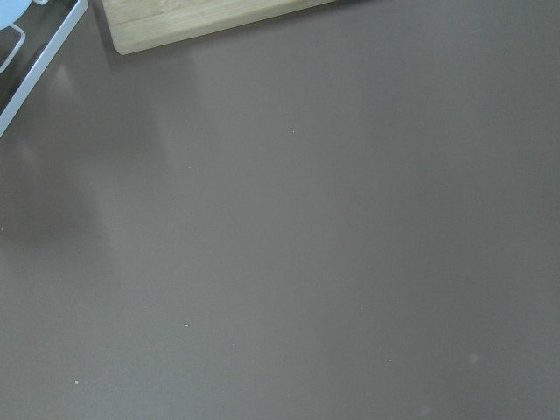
- Roughly how far is the spot at column 71, row 337 from the spot at column 180, row 254 in the actual scene, in millimeters? No need to be exact. Spell it out.
- one hundred twenty-three millimetres
- Need depth of the spot at column 241, row 75 from the camera. [millimeters] No need to be exact. Spell it out.
- three hundred seventy-one millimetres
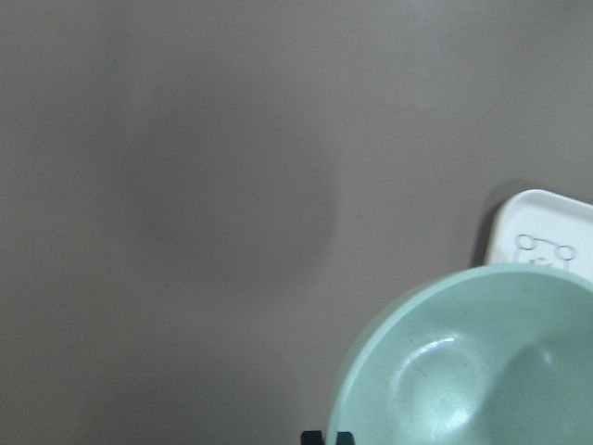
- Roughly how far is the spot at column 345, row 317 from the spot at column 538, row 292 in the actual scene, in millimeters? No need to be exact. Spell it out.
- one hundred sixty-four millimetres
- Need depth of the spot at column 435, row 182 from the camera. [millimeters] No need to be exact. Spell it out.
- three hundred forty-two millimetres
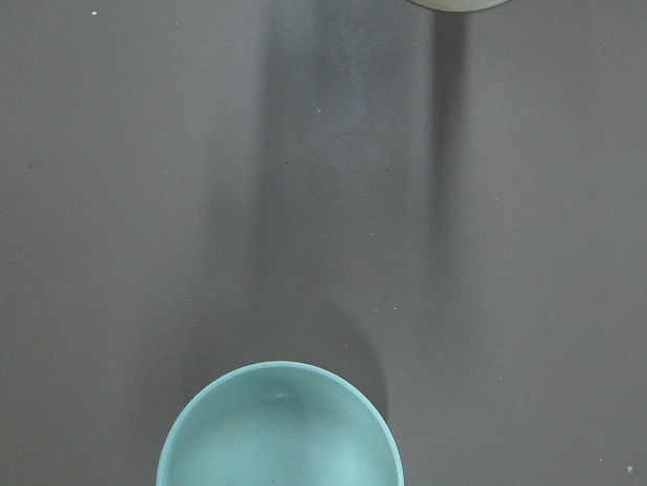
- Roughly how far is the spot at column 223, row 145 from the spot at column 412, row 347 in the actual scene, in millimeters? No need to be exact. Spell it out.
- one hundred ninety-four millimetres
- Need depth of the spot at column 96, row 342 from the camera. [millimeters] No need to be exact. Spell it out.
- three hundred thirty-one millimetres
